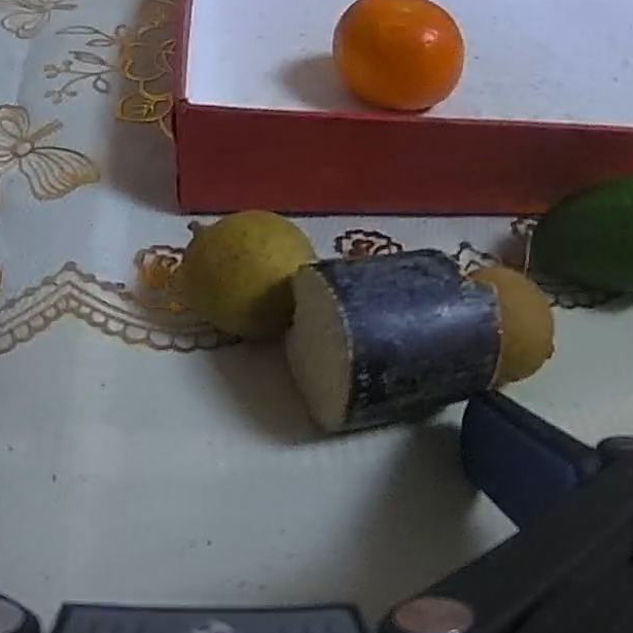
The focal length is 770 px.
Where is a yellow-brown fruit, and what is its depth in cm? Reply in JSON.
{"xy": [244, 271], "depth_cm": 16.4}
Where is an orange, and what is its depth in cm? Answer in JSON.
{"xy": [397, 51], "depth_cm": 23.4}
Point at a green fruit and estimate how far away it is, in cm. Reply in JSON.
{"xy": [609, 237], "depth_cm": 17.3}
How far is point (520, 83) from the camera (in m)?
0.268
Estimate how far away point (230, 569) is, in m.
0.128
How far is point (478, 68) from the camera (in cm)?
27.7
